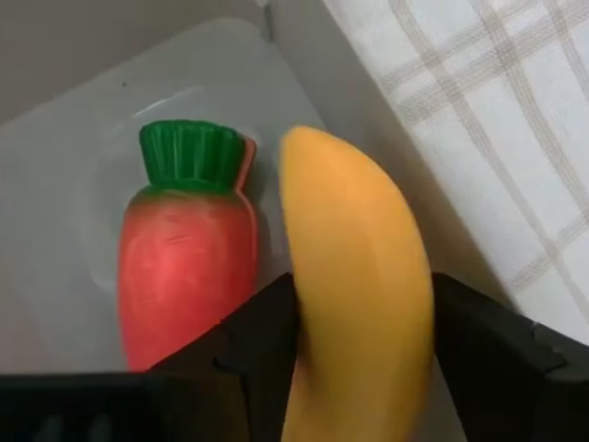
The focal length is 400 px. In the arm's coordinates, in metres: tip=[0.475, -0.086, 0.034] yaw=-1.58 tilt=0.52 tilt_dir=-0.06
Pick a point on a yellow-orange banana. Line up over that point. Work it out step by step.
Yellow-orange banana: pixel (352, 246)
Going straight down, the gripper lands at: (367, 294)
Error right in the picture ≈ -0.006 m
Error up in the picture ≈ 0.009 m
Picture right, in the arm's axes = (cos(yaw), sin(yaw)) = (cos(-1.58), sin(-1.58)) = (-0.009, -1.000)
Picture up, in the arm's axes = (-sin(yaw), cos(yaw)) = (1.000, -0.009)
Move = error right * picture right + error up * picture up = -0.006 * (-0.009, -1.000) + 0.009 * (1.000, -0.009) = (0.009, 0.006) m
Target = tip + move = (0.475, -0.086) + (0.009, 0.006) = (0.484, -0.080) m
Distance to move = sqrt(0.009^2 + 0.006^2) = 0.011 m
Lined up already (within 0.02 m)? 0.011 < 0.02, so yes
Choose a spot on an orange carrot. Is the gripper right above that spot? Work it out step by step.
Orange carrot: pixel (187, 264)
Going straight down, the gripper lands at: (367, 294)
Error right in the picture ≈ -0.046 m
Error up in the picture ≈ 0.008 m
Picture right, in the arm's axes = (cos(yaw), sin(yaw)) = (cos(-1.58), sin(-1.58)) = (-0.009, -1.000)
Picture up, in the arm's axes = (-sin(yaw), cos(yaw)) = (1.000, -0.009)
Move = error right * picture right + error up * picture up = -0.046 * (-0.009, -1.000) + 0.008 * (1.000, -0.009) = (0.008, 0.046) m
Target = tip + move = (0.475, -0.086) + (0.008, 0.046) = (0.483, -0.040) m
Distance to move = sqrt(0.008^2 + 0.046^2) = 0.047 m
Lined up (within 0.02 m)? 0.047 >= 0.02, so no
